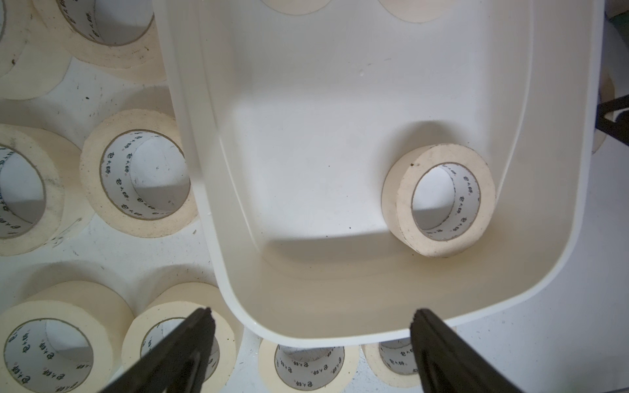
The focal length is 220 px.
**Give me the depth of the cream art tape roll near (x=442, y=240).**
The camera is 24.0 centimetres from the cream art tape roll near (x=442, y=240).

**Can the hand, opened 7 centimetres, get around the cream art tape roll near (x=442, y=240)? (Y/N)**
N

